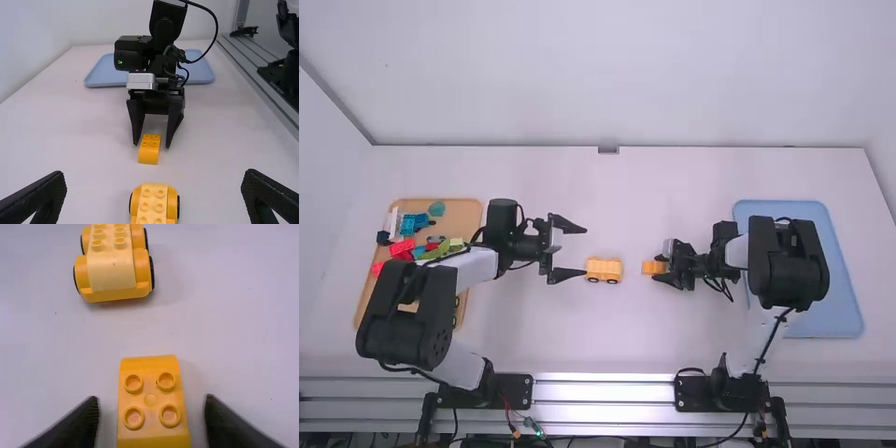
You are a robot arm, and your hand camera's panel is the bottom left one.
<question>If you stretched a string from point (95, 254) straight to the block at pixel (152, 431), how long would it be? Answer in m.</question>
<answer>0.117</answer>
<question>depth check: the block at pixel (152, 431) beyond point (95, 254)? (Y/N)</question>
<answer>N</answer>
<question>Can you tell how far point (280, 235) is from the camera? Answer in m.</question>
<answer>0.201</answer>
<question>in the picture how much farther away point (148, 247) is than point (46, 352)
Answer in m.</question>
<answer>0.048</answer>
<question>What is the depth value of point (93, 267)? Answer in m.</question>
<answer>0.125</answer>
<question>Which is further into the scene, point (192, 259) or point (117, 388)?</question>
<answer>point (192, 259)</answer>
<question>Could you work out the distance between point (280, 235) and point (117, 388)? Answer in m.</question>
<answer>0.236</answer>
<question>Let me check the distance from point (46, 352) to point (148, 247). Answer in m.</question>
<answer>0.131</answer>
